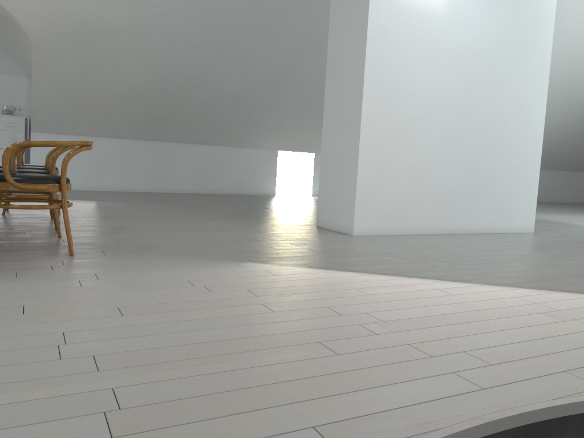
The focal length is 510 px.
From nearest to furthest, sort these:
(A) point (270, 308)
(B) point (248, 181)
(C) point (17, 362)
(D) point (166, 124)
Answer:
1. (C) point (17, 362)
2. (A) point (270, 308)
3. (D) point (166, 124)
4. (B) point (248, 181)

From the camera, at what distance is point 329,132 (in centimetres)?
531

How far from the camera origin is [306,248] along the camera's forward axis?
3.97 meters

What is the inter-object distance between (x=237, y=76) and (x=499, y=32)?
399cm

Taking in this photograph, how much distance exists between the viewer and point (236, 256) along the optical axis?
349cm

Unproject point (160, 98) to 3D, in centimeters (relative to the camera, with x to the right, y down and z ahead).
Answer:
(-209, -168, 804)

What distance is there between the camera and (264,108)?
885 cm

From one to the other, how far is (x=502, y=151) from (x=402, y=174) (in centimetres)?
145

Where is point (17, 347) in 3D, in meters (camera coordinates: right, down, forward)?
(-0.91, 0.48, 1.68)

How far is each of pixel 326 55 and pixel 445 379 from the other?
23.2 feet

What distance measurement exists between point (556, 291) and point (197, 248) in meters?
2.38

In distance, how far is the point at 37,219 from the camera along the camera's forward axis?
473cm

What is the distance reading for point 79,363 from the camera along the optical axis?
158 centimetres

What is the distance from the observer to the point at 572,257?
14.3 ft

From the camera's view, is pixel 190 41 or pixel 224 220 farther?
pixel 190 41

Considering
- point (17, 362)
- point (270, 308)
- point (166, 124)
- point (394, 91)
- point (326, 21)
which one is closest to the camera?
point (17, 362)

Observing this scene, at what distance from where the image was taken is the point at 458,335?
6.80ft

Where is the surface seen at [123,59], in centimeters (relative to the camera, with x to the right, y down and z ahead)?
(-240, -205, 719)

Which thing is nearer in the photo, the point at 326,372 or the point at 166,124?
the point at 326,372

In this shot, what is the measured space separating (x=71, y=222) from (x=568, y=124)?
37.6 feet

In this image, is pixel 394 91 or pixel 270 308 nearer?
pixel 270 308

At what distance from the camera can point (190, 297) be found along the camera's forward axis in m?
2.39

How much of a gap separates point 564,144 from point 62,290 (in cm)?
1329
